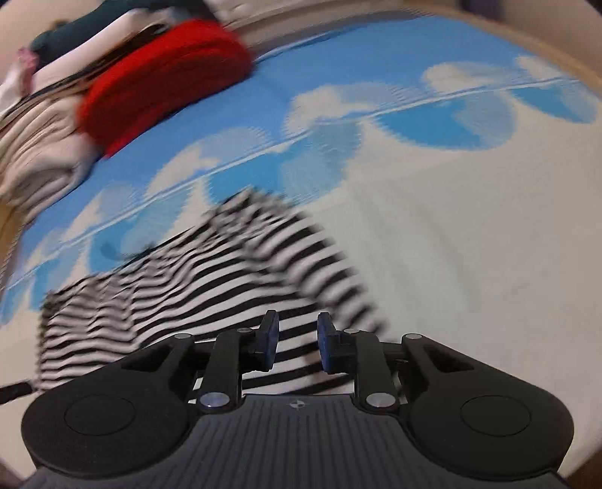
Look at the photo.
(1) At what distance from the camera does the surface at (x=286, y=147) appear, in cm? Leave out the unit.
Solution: 43.5
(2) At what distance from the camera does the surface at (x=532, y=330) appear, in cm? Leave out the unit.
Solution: 17.8
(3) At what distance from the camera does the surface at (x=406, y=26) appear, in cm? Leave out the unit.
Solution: 73.0
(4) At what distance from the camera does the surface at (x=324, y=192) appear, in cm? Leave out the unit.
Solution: 34.8
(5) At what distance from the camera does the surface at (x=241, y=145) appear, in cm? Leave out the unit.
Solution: 49.1
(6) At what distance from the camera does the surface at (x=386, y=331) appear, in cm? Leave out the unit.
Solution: 22.8
